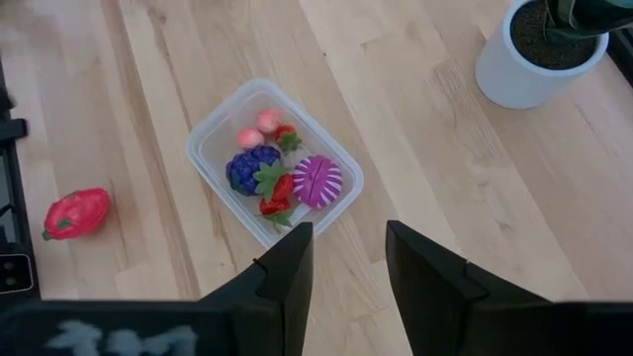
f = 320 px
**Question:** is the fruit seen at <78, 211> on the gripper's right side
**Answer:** No

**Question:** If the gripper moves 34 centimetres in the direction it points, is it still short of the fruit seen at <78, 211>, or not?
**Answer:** No

